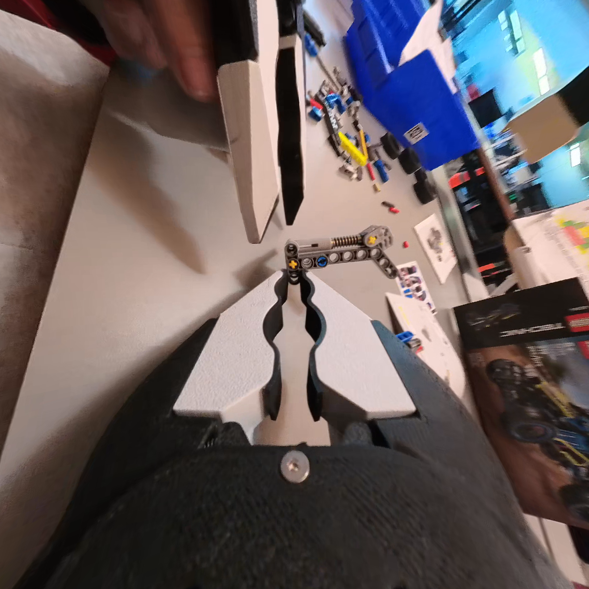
In this image, which is closer: the grey shock-absorber assembly at (x=337, y=252) or the point at (x=571, y=132)?
=> grey shock-absorber assembly at (x=337, y=252)
Pick the nearer of the point at (x=550, y=265) and the point at (x=250, y=149).
=> point at (x=250, y=149)
Estimate how far from the lens the point at (x=389, y=223) is. Report lengths in cm. Just the number.
=> 33.4
Does the point at (x=433, y=536) lie farther from the camera than the point at (x=367, y=198)? Write 1 for yes and 0 for no.
=> 0
What's the camera depth reading for the point at (x=537, y=398), in cm? Just the number.
=> 29.6
